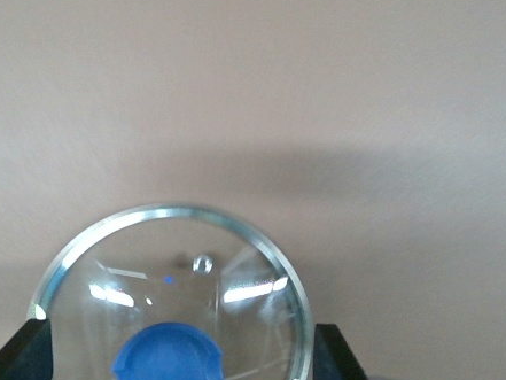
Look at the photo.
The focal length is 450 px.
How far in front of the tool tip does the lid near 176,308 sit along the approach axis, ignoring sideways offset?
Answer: about 106mm
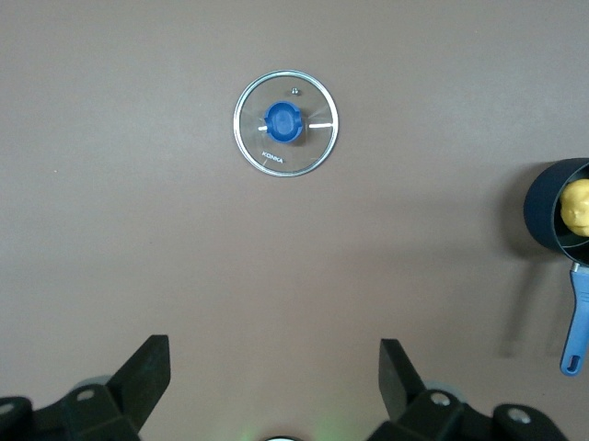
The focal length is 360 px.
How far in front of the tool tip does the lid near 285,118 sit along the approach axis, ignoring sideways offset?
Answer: about 395mm
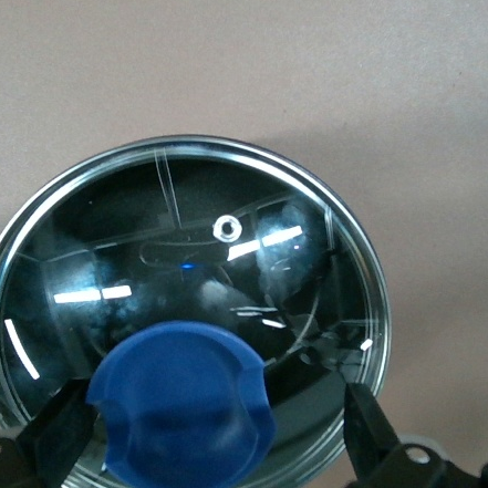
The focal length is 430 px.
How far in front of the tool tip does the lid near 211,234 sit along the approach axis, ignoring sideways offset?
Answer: about 19mm
